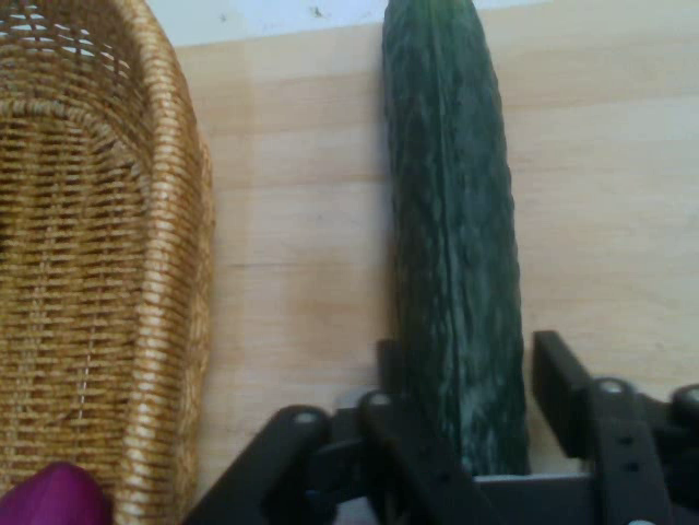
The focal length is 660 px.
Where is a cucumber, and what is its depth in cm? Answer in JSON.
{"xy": [453, 218], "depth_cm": 18.6}
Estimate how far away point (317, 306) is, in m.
0.24
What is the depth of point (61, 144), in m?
0.28
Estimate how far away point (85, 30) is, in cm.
27.2
